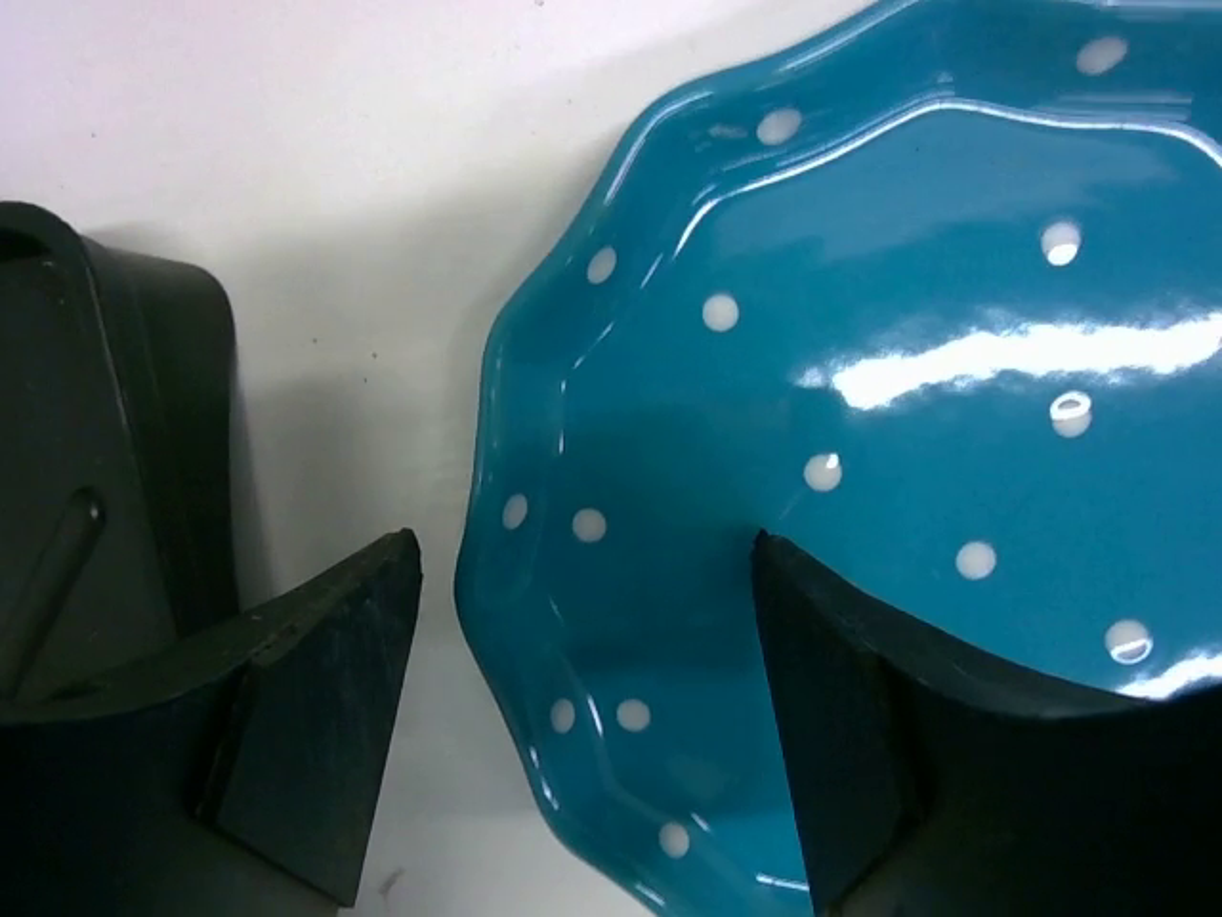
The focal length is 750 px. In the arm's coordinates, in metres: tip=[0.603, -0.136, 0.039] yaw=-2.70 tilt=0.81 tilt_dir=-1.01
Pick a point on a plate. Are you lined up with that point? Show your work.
Plate: pixel (860, 346)
Going straight down, the gripper lands at: (586, 549)
Gap right in the image ≈ 0.053 m
Gap up in the image ≈ 0.039 m
Image right, in the arm's axes = (cos(yaw), sin(yaw)) = (cos(-2.70), sin(-2.70)) = (-0.904, -0.427)
Image up, in the arm's axes = (-sin(yaw), cos(yaw)) = (0.427, -0.904)
Move = gap right * image right + gap up * image up = 0.053 * (-0.904, -0.427) + 0.039 * (0.427, -0.904) = (-0.031, -0.058) m
New position = tip + move = (0.603, -0.136) + (-0.031, -0.058) = (0.572, -0.194) m
Length of the move = sqrt((-0.031)^2 + (-0.058)^2) = 0.066 m
Lined up (within 0.02 m)? 0.066 >= 0.02, so no
